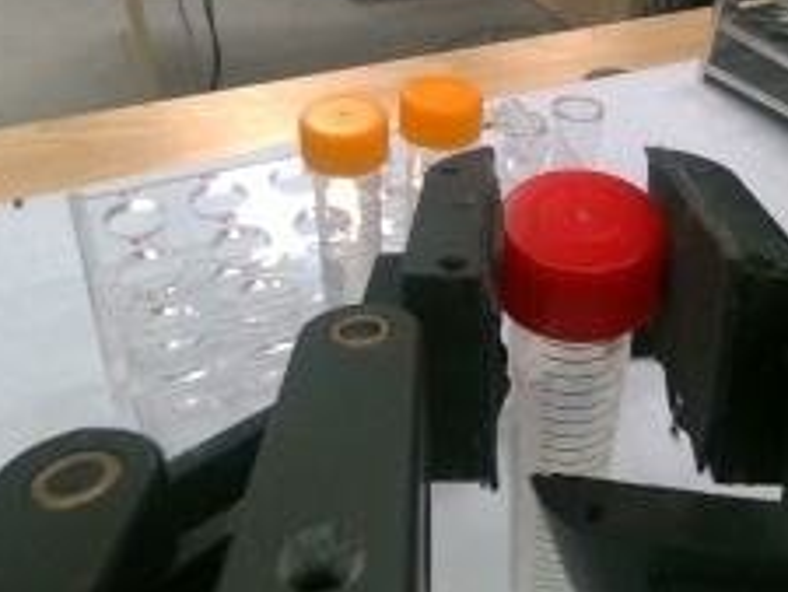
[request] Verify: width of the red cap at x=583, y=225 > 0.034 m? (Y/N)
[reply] N
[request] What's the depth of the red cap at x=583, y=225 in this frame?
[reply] ~0.099 m
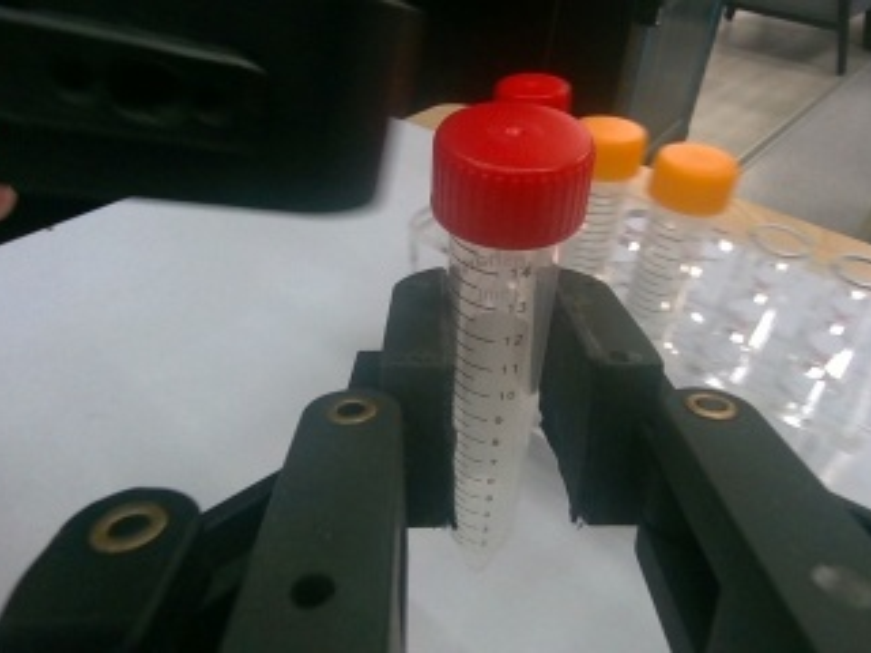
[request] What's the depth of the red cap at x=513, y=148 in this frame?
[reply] ~0.068 m
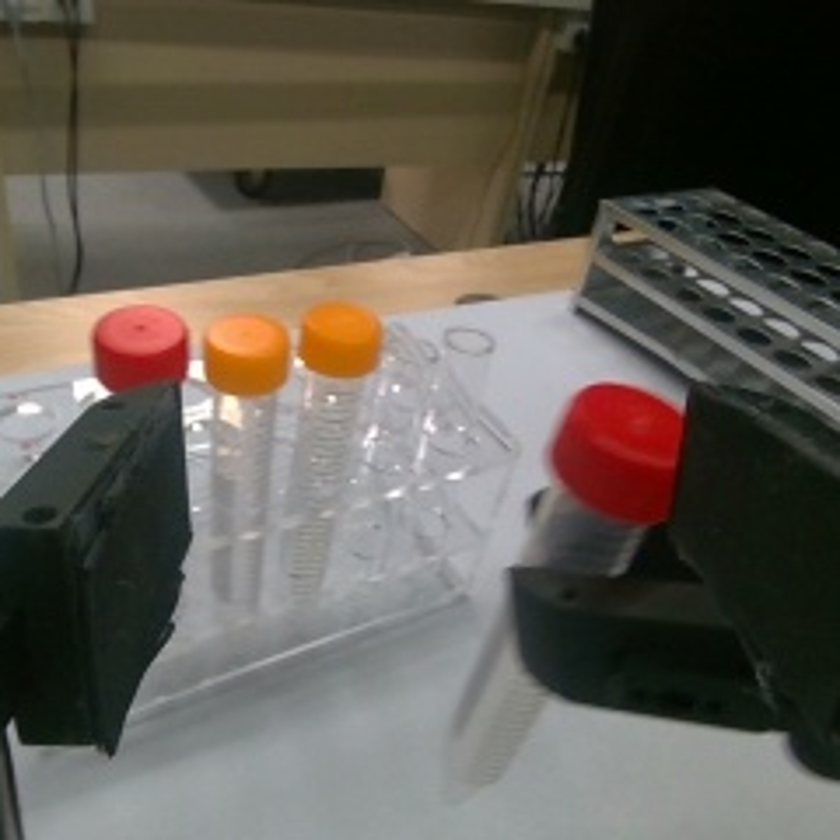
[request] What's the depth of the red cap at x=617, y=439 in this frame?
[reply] ~0.110 m
